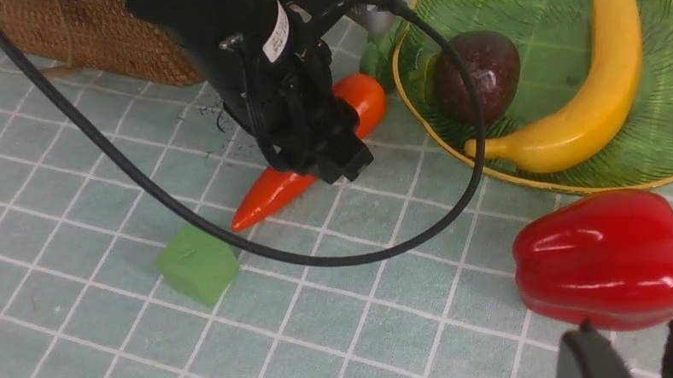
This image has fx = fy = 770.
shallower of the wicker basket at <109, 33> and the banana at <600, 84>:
The banana.
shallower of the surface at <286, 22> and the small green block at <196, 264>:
The surface at <286, 22>.
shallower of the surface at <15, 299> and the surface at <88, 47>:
The surface at <15, 299>.
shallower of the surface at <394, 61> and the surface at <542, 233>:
The surface at <542, 233>.
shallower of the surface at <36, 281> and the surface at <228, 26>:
The surface at <228, 26>.
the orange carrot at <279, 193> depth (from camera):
0.517m.
